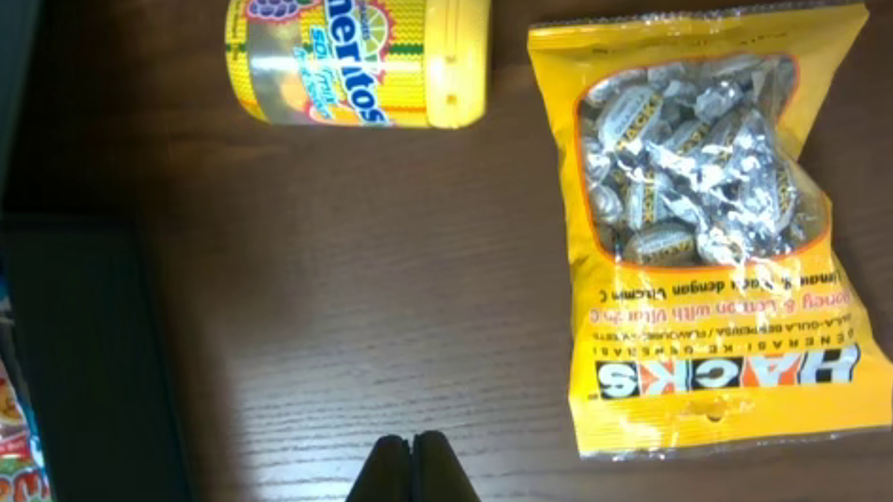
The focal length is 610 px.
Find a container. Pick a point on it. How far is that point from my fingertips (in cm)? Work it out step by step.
Where the fingertips would meet: at (401, 481), depth ≈ 9.5 cm
Container: at (355, 48), depth ≈ 20.7 cm
Ahead = object depth − fingertip depth = 20.7 − 9.5 = 11.2 cm
Right of the fingertips ≈ -1.6 cm
Down from the fingertips ≈ -10.5 cm
Distance = √(ahead² + right² + down²) = √(11.2² + (-1.6)² + (-10.5)²) = 15.4 cm
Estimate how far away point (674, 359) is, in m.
0.227
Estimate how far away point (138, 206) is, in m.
0.288
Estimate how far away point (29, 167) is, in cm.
29.7
